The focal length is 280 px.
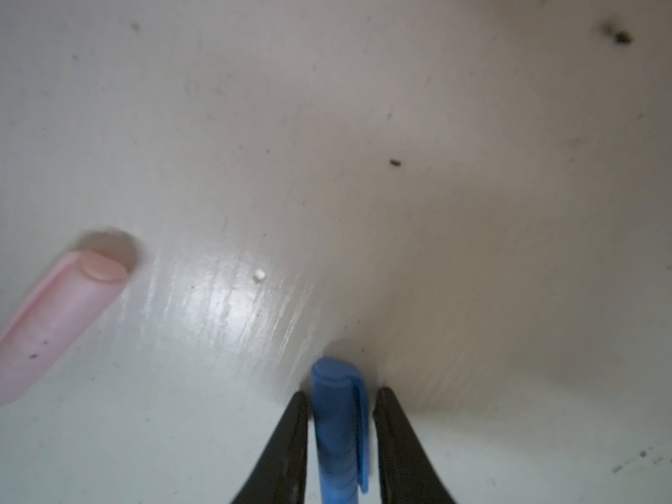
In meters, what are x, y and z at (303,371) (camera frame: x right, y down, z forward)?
(-0.011, 0.037, 0.095)

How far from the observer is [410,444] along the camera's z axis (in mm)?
70

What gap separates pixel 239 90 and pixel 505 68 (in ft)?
0.217

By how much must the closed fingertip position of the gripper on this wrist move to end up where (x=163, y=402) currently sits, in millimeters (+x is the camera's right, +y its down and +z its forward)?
(-60, 0, 3)

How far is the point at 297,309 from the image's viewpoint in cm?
8.8

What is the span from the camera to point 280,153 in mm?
74

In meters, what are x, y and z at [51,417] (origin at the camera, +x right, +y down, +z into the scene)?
(-0.097, 0.053, 0.101)

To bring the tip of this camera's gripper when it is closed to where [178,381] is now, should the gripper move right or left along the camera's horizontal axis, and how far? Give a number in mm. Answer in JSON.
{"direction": "left", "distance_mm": 53}

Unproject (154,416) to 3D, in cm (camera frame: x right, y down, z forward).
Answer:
(-6.2, 5.3, 10.0)

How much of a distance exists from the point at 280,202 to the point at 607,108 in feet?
0.287

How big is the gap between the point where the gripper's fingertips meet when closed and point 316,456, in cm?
2.6

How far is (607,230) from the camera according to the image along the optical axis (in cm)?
7.8

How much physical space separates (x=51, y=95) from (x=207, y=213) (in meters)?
0.044

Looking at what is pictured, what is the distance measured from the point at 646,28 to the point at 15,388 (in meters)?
0.192

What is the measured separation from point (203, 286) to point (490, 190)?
8.6 centimetres

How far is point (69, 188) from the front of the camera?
0.078 m

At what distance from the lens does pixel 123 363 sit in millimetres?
94

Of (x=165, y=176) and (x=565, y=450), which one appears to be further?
(x=565, y=450)

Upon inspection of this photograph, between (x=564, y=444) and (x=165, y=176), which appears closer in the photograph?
(x=165, y=176)

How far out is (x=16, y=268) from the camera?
8.5 cm

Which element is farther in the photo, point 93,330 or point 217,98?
point 93,330

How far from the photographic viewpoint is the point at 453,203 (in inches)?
3.05

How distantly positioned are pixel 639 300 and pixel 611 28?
0.237 ft

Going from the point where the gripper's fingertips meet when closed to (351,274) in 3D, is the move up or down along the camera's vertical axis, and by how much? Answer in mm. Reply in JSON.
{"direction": "up", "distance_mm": 42}

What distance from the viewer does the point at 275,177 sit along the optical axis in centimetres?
7.6
